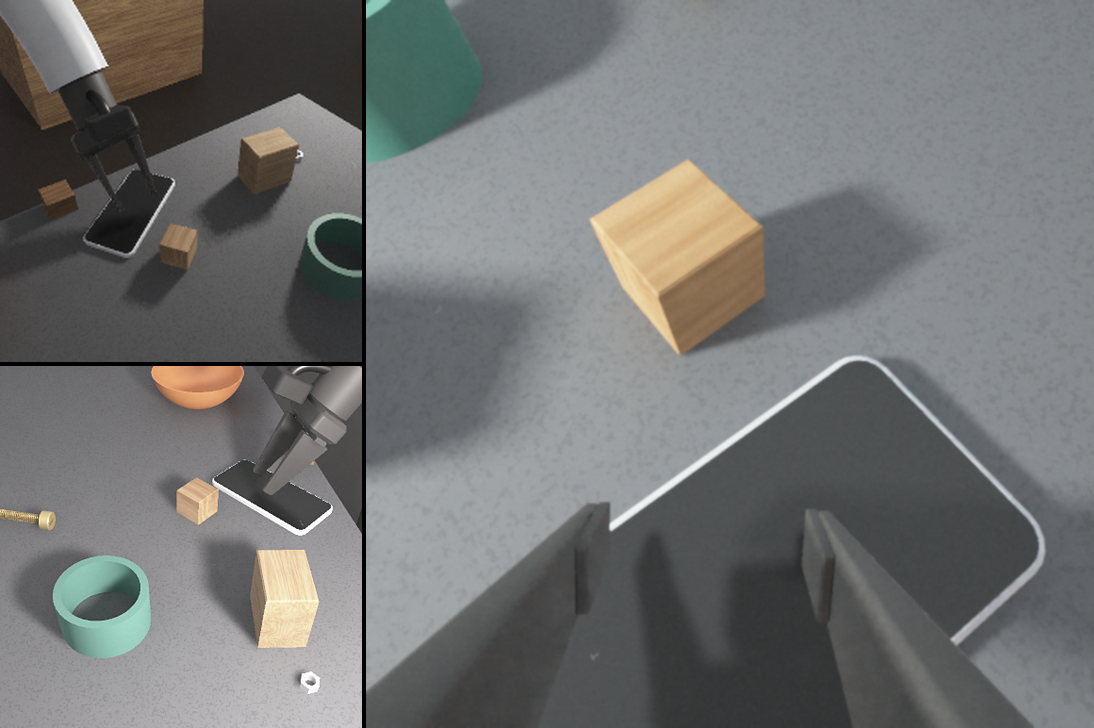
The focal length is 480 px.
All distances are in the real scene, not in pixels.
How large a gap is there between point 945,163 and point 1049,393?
0.320ft

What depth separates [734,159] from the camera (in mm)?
198

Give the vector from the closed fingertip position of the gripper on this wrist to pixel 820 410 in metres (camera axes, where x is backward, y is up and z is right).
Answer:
(-0.031, 0.025, 0.031)

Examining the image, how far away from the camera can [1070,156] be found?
18.4 centimetres

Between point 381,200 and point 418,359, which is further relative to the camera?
point 381,200

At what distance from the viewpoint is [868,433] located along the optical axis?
13.5 centimetres

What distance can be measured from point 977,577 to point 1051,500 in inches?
1.34

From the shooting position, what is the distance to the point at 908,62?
0.21 meters

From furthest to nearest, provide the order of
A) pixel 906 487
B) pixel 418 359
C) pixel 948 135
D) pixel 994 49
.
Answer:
pixel 994 49, pixel 948 135, pixel 418 359, pixel 906 487

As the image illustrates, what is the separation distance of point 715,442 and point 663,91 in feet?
0.55

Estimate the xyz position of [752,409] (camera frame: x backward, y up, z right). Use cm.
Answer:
(-15.0, -1.4, 0.7)

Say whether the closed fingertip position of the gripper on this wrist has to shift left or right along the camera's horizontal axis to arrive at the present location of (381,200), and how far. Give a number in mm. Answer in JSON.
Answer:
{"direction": "left", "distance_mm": 143}

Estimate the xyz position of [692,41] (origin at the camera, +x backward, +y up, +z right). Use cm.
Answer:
(-23.5, 15.7, -1.8)

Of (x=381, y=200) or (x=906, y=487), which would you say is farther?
(x=381, y=200)

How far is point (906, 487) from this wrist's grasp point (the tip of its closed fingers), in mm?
56

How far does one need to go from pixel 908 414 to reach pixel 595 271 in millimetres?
119

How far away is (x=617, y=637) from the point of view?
0.12 meters

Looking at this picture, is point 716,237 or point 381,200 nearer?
point 716,237

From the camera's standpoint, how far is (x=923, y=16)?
0.23 meters

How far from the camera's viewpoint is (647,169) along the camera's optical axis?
199mm

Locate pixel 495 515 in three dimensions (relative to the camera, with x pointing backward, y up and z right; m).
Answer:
(-0.142, -0.045, -0.069)

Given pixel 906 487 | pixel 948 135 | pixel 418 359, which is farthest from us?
pixel 948 135

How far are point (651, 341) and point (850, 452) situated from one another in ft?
0.24

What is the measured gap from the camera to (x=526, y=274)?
181 mm

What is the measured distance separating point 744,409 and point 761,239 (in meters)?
0.05

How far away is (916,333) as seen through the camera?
0.515ft
